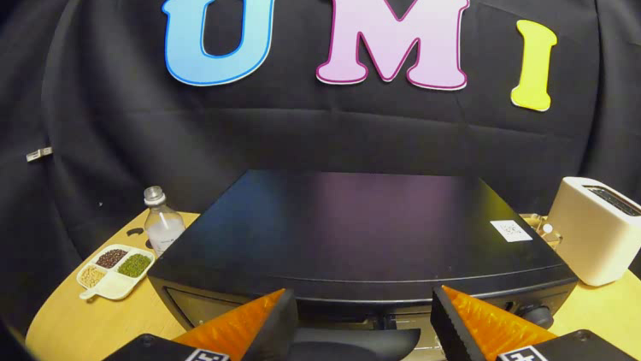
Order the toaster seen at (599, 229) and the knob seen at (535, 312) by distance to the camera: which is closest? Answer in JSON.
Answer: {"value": "knob"}
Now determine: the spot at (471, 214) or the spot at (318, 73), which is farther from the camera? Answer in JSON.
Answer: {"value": "spot at (318, 73)"}
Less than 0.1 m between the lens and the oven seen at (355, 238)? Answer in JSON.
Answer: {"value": false}
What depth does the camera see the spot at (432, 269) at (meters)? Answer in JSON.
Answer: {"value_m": 0.168}
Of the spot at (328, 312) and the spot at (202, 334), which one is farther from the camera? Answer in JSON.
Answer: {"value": "spot at (328, 312)"}
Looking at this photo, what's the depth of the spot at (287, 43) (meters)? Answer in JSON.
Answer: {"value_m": 0.560}
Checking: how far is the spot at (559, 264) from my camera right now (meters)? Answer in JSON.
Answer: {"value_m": 0.146}
